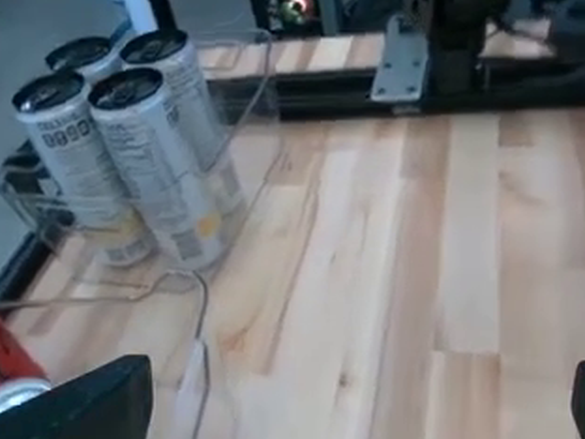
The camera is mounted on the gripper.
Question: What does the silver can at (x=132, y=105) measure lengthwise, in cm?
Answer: About 16.0 cm.

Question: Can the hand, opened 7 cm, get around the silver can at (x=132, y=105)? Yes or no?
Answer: Yes.

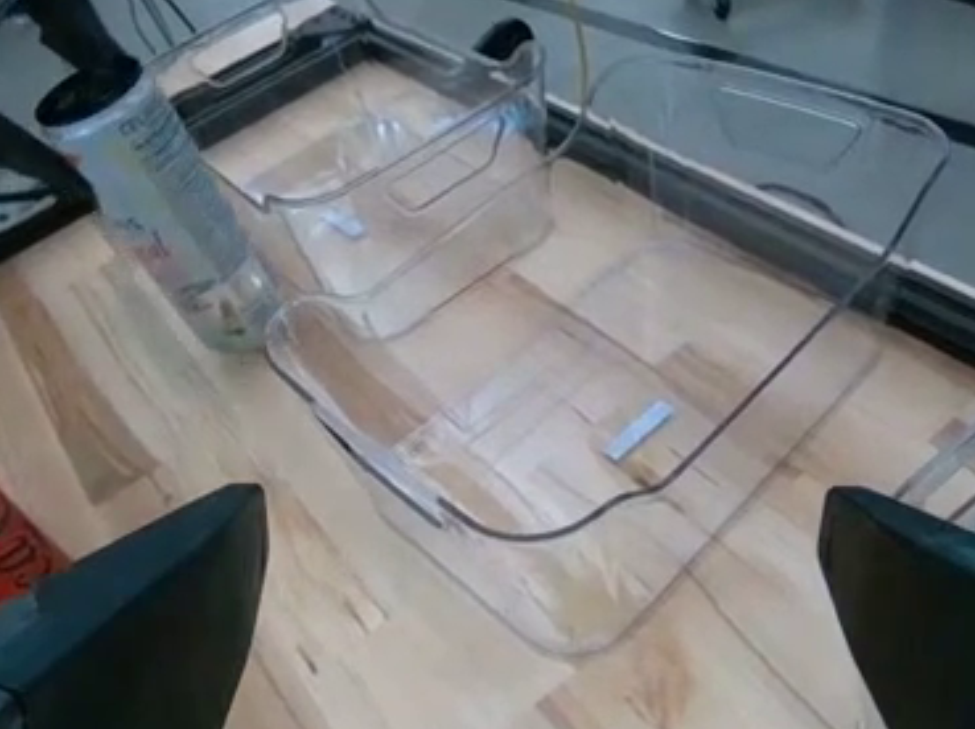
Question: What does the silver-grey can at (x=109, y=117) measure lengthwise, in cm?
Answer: About 16.8 cm.

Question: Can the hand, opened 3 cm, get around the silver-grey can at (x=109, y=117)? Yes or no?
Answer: No.

